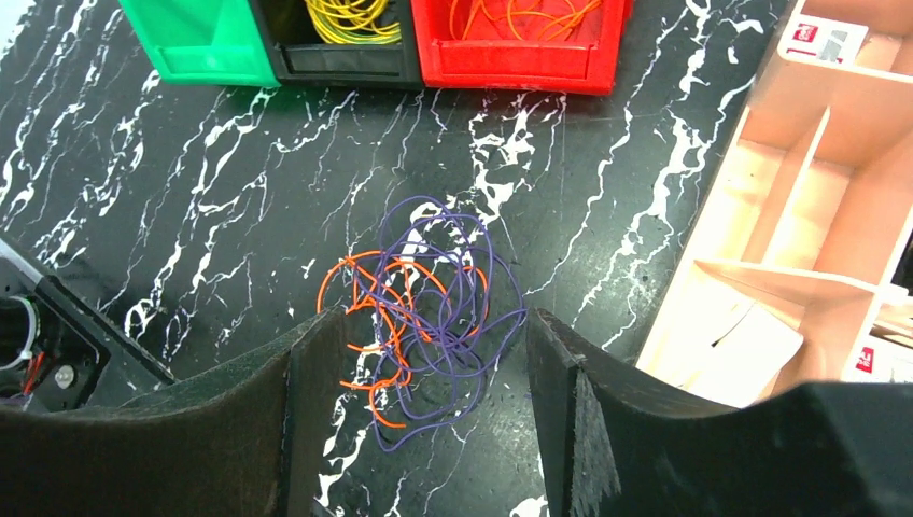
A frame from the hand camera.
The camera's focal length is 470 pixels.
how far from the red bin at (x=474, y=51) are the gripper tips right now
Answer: 20.0 cm.
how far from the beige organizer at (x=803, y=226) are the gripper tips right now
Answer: 21.2 cm.
